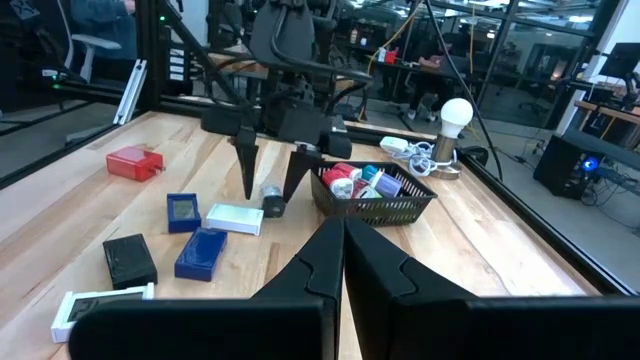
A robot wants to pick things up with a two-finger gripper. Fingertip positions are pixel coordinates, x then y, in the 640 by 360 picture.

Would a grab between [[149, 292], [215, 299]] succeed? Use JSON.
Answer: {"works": false, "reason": "misses"}

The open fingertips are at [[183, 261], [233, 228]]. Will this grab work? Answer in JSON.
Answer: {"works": false, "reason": "finger_hits_object"}

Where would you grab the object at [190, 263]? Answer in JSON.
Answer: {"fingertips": [[175, 252], [231, 260]]}

